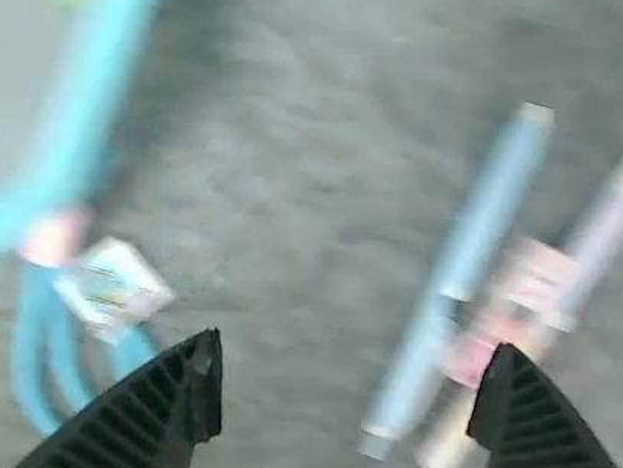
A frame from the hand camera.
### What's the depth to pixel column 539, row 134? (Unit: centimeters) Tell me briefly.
Close to 25.4 cm.

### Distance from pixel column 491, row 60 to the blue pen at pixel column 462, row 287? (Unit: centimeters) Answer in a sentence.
I'd say 8.1 cm.

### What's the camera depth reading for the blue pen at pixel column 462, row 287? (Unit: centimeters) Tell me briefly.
25.4 cm from the camera.

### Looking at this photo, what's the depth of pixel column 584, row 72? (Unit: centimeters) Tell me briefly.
Roughly 25.2 cm.

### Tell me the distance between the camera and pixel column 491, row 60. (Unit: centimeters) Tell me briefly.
24.7 cm or so.

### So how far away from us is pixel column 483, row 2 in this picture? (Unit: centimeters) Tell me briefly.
24.2 cm from the camera.

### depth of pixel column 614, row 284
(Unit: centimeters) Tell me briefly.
Approximately 27.2 cm.

